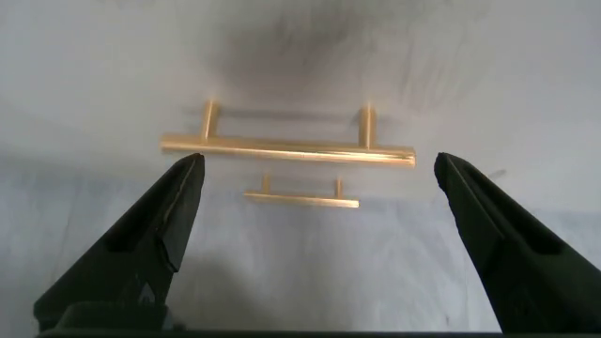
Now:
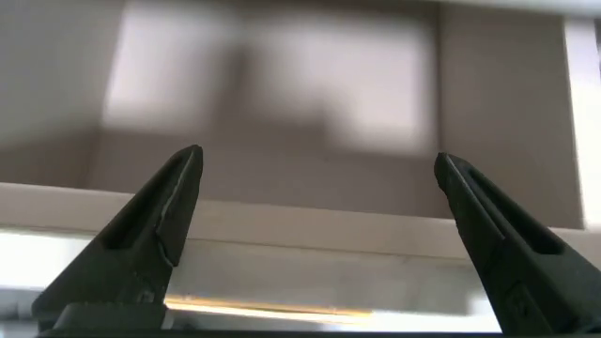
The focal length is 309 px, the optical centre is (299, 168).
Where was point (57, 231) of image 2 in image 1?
out of view
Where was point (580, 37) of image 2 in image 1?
out of view
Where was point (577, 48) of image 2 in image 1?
out of view
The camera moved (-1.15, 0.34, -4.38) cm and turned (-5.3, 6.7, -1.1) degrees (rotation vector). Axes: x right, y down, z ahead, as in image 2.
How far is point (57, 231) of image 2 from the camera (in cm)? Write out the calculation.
In image 1: out of view, so can't triangulate
Depth ≈ 11.1 cm
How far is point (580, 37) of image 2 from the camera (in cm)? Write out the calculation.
In image 1: out of view, so can't triangulate
Depth ≈ 14.7 cm
